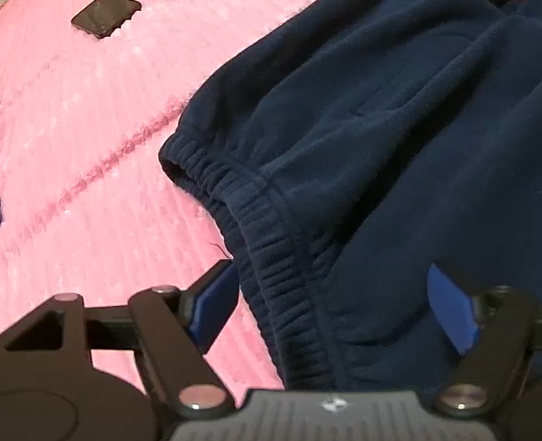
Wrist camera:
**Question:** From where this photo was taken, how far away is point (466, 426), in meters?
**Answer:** 0.054 m

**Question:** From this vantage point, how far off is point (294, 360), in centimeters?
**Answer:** 19.8 cm

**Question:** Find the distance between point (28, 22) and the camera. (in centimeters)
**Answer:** 76.1 cm

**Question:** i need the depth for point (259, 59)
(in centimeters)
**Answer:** 30.7 cm

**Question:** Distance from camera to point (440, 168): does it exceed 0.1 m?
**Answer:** yes

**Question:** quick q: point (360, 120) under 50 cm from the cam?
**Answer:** yes

